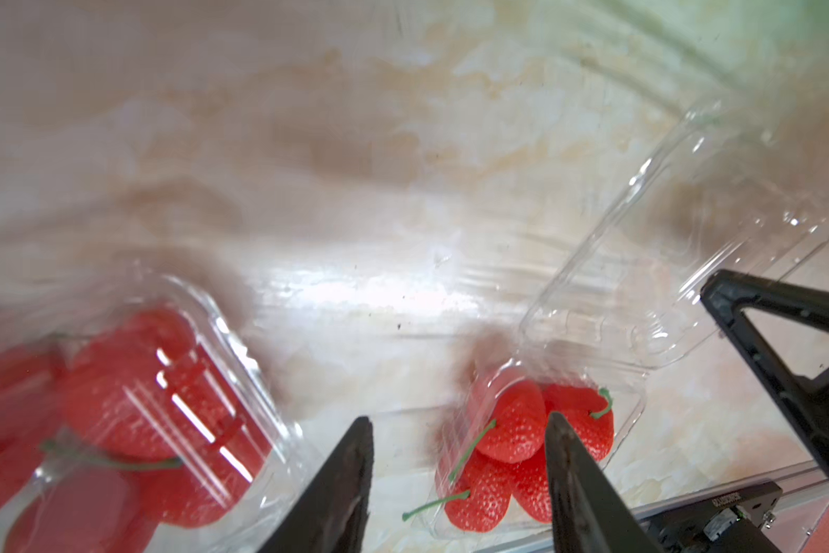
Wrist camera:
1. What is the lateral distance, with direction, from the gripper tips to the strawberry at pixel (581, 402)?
right by 65 millimetres
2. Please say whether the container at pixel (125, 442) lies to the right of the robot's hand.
nope
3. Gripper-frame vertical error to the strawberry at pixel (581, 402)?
down by 67 millimetres
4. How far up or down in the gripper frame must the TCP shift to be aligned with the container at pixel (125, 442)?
down by 4 millimetres
